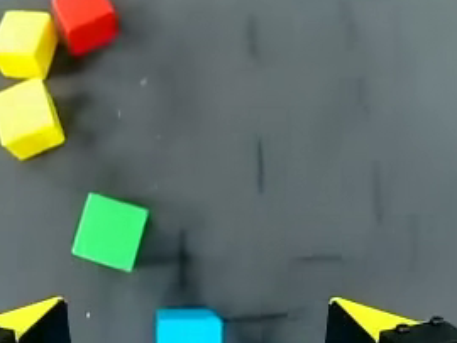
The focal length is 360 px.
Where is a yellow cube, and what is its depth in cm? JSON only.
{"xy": [24, 114], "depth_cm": 16.1}
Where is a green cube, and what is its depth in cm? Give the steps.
Pixel: (110, 223)
Endpoints: (100, 264), (119, 201)
Size in pixels = √((119 − 100)² + (264 − 201)²) = 66 px
True size ≈ 3.1 cm
Depth = focal length × true size ÷ size in pixels = 360 × 3.1 ÷ 66 = 16.9 cm
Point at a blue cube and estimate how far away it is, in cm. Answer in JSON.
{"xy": [187, 333], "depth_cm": 15.2}
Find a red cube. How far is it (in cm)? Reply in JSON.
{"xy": [85, 12], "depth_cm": 17.9}
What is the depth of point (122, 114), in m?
0.201
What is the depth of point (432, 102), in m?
0.247
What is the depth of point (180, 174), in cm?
20.0
